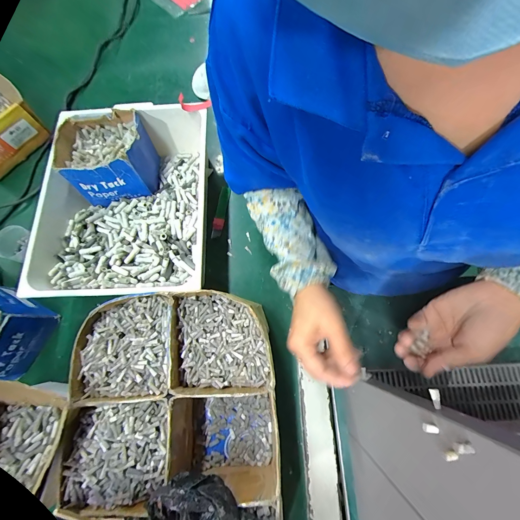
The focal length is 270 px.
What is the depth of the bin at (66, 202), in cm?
51.3
